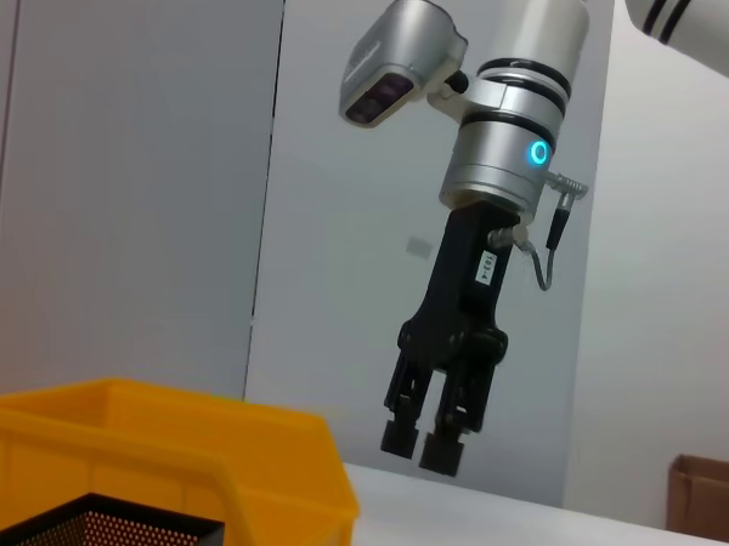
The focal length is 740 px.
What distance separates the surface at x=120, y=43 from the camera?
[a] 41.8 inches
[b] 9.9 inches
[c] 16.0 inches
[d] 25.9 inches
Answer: d
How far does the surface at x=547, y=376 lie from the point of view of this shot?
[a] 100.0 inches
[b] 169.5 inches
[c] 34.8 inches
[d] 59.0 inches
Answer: c
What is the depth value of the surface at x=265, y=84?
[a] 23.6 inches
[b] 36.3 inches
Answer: b
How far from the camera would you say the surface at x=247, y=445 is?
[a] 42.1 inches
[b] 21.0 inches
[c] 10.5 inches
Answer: b
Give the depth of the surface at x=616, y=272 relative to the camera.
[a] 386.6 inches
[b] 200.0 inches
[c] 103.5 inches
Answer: c
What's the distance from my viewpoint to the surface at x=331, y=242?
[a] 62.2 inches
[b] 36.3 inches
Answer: b
